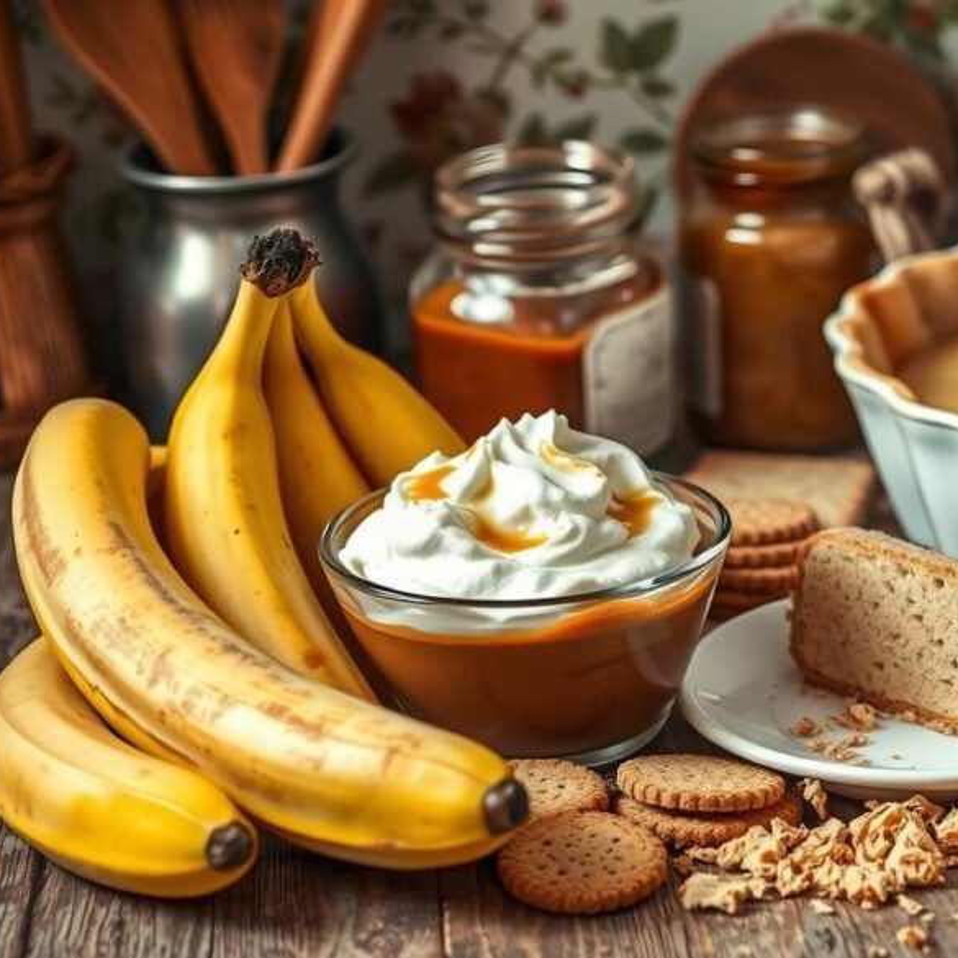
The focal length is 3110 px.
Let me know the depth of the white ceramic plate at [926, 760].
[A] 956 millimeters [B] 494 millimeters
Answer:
A
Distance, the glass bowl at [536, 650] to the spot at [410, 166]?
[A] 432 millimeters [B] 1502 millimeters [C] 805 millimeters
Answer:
A
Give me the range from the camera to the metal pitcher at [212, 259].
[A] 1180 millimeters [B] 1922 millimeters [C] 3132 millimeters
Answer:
A
